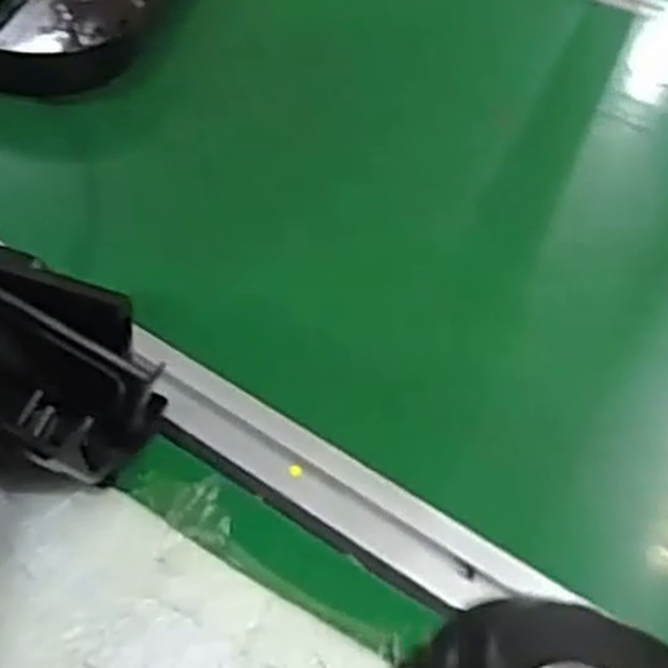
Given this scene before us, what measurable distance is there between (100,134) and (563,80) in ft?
1.315

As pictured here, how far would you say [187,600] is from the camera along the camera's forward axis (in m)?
0.436

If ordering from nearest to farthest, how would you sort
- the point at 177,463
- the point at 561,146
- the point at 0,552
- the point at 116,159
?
the point at 0,552
the point at 177,463
the point at 116,159
the point at 561,146

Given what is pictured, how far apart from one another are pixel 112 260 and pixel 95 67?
261 mm

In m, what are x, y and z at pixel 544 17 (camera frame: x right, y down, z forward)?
(0.195, -0.294, 0.852)

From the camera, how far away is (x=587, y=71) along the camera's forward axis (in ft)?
2.707

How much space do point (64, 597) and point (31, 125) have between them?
39.4cm

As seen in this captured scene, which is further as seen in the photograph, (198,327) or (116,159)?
(116,159)

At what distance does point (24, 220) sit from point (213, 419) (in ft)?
0.659

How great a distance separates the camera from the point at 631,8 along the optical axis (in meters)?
0.884

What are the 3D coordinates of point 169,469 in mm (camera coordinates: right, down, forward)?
(-83, 68, 486)

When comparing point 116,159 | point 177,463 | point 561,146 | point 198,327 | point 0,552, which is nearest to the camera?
point 0,552

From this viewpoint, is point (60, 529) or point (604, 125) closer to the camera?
point (60, 529)

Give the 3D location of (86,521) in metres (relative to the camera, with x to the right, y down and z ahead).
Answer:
(-0.118, 0.089, 0.460)

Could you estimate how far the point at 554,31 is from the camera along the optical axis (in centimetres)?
84.2

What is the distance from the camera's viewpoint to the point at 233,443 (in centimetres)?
50.5

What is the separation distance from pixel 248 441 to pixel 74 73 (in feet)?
1.347

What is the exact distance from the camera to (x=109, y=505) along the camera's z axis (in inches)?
18.35

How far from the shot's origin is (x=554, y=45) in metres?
0.828

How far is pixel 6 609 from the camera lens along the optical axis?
42.9 cm

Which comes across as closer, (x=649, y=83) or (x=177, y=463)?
(x=177, y=463)

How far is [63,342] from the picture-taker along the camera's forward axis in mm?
442
